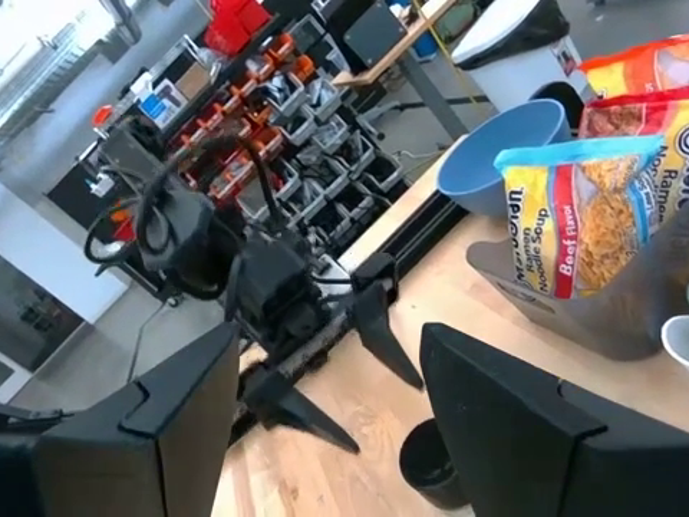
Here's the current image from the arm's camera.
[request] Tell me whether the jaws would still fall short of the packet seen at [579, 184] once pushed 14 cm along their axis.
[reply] Yep.
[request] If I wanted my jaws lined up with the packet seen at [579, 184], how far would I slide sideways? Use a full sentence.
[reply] The lateral offset of the packet seen at [579, 184] from the gripper fingertips is 20.3 cm right.
